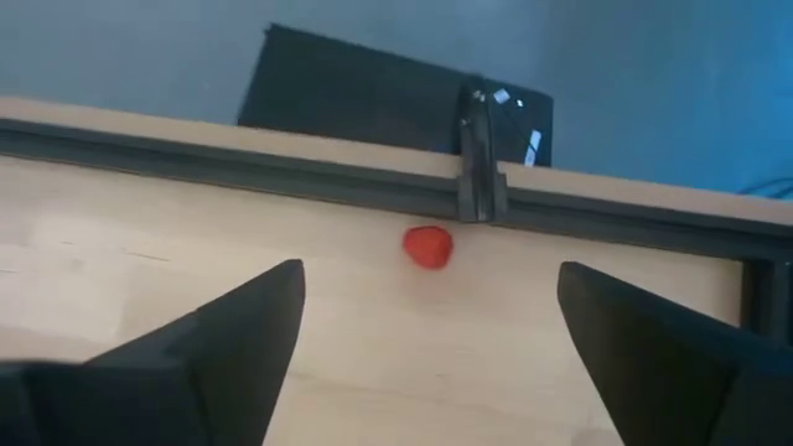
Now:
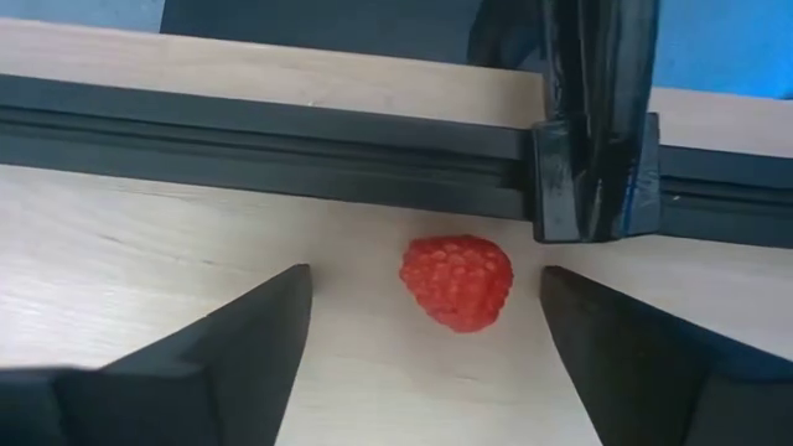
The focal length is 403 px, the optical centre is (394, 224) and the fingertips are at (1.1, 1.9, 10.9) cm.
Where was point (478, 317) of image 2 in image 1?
[436, 261]
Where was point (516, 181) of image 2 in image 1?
[452, 200]
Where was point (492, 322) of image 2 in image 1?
[443, 266]
